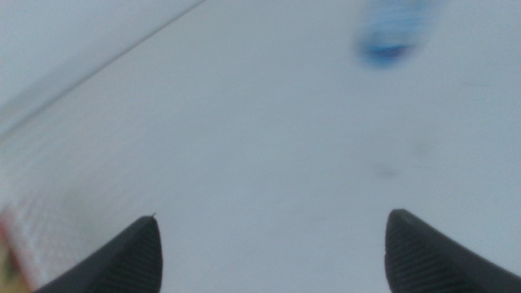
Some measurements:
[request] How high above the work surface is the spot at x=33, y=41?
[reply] The spot at x=33, y=41 is 10.7 centimeters above the work surface.
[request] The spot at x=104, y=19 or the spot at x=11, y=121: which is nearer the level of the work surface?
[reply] Of the spot at x=104, y=19 and the spot at x=11, y=121, the spot at x=11, y=121 is lower.
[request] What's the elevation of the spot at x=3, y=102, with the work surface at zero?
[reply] Relative to the work surface, the height of the spot at x=3, y=102 is 5.5 centimeters.
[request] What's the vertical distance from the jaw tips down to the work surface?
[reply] The fingertips are 32.7 centimeters off the work surface.
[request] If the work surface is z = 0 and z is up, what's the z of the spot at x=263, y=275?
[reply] Relative to the work surface, the height of the spot at x=263, y=275 is 0.0 centimeters.
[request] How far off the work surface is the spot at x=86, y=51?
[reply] The spot at x=86, y=51 is 4.4 centimeters above the work surface.
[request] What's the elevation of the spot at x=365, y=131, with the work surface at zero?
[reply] The spot at x=365, y=131 is 0.0 centimeters above the work surface.
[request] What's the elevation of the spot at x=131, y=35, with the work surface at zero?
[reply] The spot at x=131, y=35 is 2.1 centimeters above the work surface.
